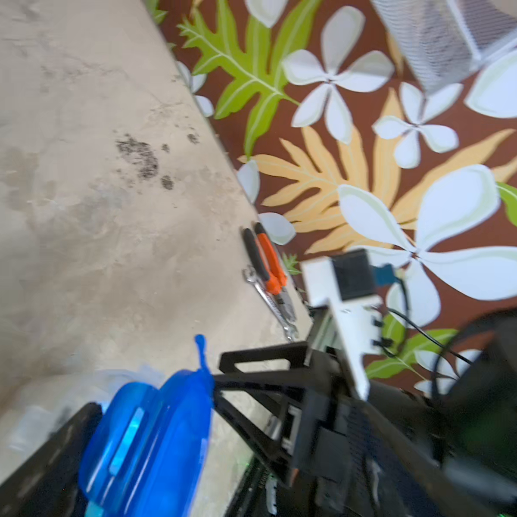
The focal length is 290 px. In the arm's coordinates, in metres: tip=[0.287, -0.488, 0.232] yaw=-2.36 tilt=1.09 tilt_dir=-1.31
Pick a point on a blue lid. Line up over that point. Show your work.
Blue lid: pixel (139, 474)
Spot straight below the gripper: (51, 403)
Offset right in the image ≈ -0.028 m, after correcting for the viewing angle (in raw pixels, the point is right of the landing spot)
Offset up in the image ≈ -0.011 m
Image right, in the arm's axes = (cos(yaw), sin(yaw)) = (cos(-2.36), sin(-2.36)) = (-0.710, -0.704)
Image up, in the arm's axes = (-sin(yaw), cos(yaw)) = (0.704, -0.710)
Move = offset right × image right + offset up × image up = -0.028 × (-0.710, -0.704) + (-0.011) × (0.704, -0.710) = (0.012, 0.028) m
New position = tip + move = (0.287, -0.488) + (0.012, 0.028) = (0.299, -0.460) m
Length of the move = √(0.012² + 0.028²) = 0.030 m
Lined up before the move (within 0.02 m)? 0.030 ≥ 0.02, so no
